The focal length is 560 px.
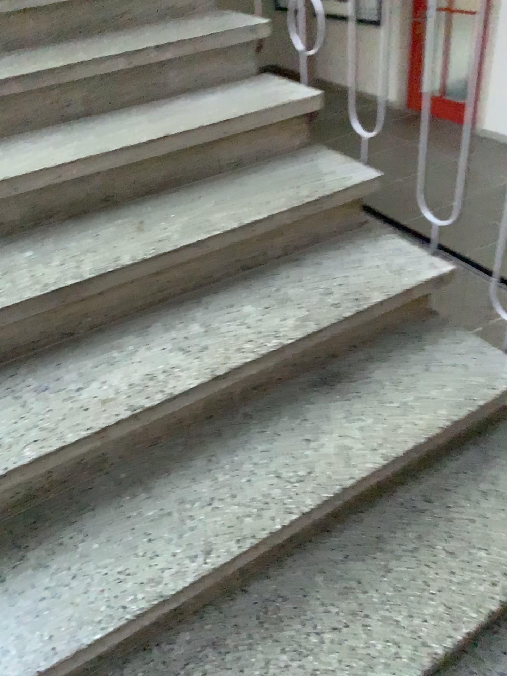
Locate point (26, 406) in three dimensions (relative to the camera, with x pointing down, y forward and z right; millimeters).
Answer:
(164, 1212, -487)

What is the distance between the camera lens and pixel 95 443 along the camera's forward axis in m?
1.18

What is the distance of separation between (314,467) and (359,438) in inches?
5.1

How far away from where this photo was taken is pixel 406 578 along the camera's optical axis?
1.15m

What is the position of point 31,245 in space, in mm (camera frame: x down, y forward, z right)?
(-221, 1460, -573)

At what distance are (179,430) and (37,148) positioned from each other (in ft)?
2.91

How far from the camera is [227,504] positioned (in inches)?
45.4

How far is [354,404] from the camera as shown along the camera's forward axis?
4.41 ft

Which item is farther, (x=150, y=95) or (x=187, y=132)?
(x=150, y=95)

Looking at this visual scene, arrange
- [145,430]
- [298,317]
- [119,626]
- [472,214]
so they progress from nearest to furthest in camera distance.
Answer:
[119,626] → [145,430] → [298,317] → [472,214]

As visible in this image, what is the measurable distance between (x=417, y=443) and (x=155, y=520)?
0.58 metres

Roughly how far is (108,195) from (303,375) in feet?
2.41

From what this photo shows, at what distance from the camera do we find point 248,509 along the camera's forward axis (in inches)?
44.9

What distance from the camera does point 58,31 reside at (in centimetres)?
184

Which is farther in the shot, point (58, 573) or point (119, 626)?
point (58, 573)

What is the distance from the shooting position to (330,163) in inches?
66.7

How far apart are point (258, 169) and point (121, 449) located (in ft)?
3.07

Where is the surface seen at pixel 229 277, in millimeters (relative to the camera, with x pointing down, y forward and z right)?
(-146, 1539, -62)

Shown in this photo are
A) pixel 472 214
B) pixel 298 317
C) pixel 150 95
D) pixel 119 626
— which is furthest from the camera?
pixel 472 214

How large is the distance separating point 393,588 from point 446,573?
0.12 metres

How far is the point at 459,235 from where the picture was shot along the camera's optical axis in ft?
14.2

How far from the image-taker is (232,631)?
1.10m

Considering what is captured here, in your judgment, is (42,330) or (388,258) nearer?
(42,330)
